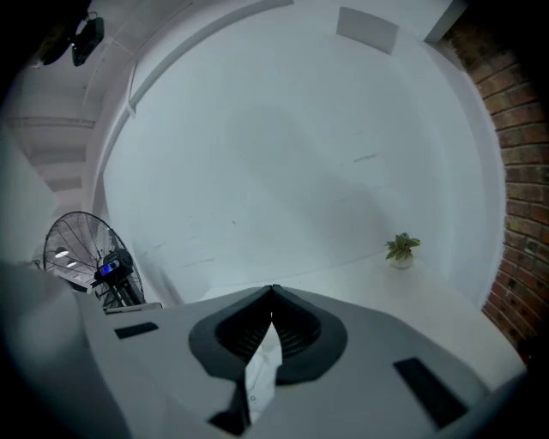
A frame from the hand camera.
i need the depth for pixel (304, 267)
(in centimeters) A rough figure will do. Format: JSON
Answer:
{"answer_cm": 41}
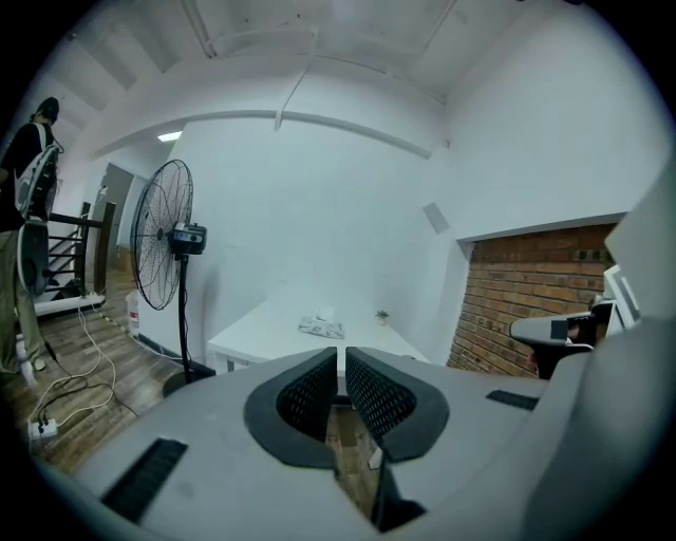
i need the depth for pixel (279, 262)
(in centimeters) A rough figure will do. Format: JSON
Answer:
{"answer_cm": 94}
